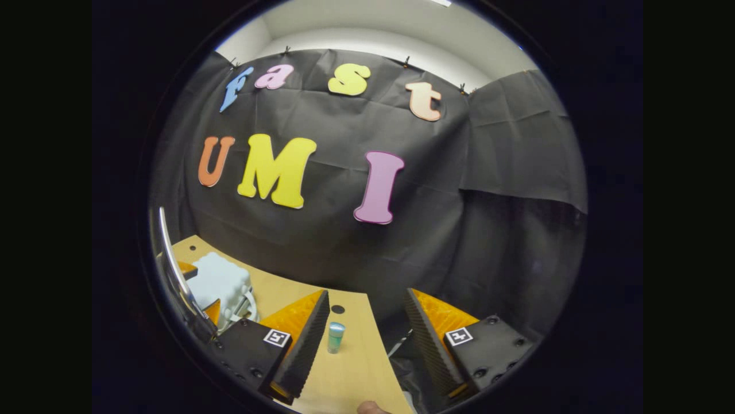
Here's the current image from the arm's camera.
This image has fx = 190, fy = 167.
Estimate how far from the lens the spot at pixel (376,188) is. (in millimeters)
Approximately 765mm.
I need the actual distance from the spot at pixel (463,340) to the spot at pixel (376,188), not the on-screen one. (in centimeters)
74.0cm or so.
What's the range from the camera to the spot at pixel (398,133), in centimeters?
The camera is 74.7cm from the spot at pixel (398,133).
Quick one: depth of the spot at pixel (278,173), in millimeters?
The spot at pixel (278,173) sits about 719mm away.
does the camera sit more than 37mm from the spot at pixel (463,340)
yes
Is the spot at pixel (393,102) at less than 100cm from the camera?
yes
